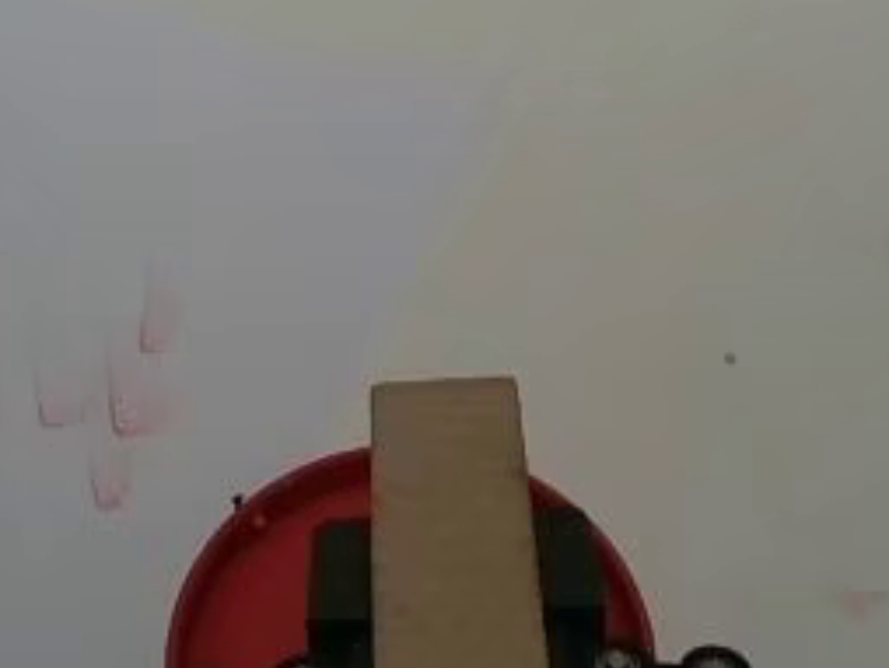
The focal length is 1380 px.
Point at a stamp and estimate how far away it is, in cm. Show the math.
Location: (456, 564)
Endpoints: (374, 613), (545, 606)
Span in pixels = sqrt((545 - 374)^2 + (613 - 606)^2) = 171 px
Physical span ≈ 1.8 cm
Depth = focal length * physical span / span in pixels = 1380 * 1.8 / 171 = 14.5 cm
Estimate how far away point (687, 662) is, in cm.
14.3
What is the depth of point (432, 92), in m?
0.277
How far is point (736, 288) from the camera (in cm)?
24.4
